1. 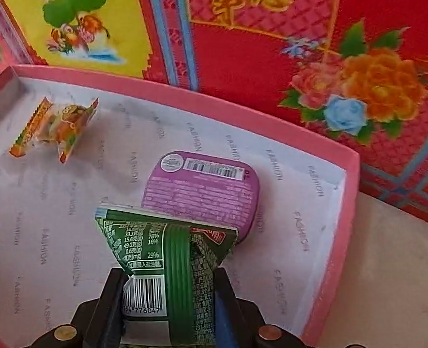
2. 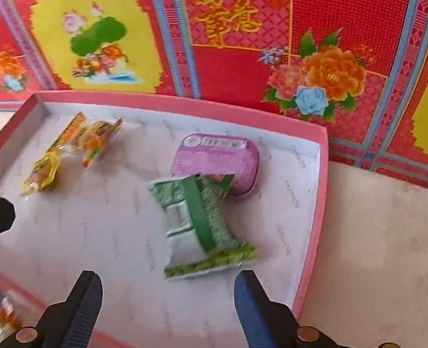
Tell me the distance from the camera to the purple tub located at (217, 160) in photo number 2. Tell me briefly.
Close to 20.2cm.
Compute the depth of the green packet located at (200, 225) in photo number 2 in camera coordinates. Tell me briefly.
15.5cm, roughly.
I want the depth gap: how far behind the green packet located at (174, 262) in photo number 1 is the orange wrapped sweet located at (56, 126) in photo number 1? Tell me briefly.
7.5cm farther.
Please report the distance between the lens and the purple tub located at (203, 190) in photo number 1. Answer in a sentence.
I'd estimate 14.9cm.
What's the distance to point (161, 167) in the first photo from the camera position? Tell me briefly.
Roughly 15.9cm from the viewpoint.
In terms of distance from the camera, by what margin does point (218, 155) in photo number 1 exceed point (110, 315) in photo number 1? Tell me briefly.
Close to 10.2cm.
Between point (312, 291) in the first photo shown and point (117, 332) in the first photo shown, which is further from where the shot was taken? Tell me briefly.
Probably point (312, 291) in the first photo shown.
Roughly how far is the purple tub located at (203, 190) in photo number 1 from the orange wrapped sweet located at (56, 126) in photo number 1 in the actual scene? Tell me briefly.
About 10.7cm, straight-line.
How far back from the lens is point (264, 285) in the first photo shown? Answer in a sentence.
Its depth is about 14.0cm.
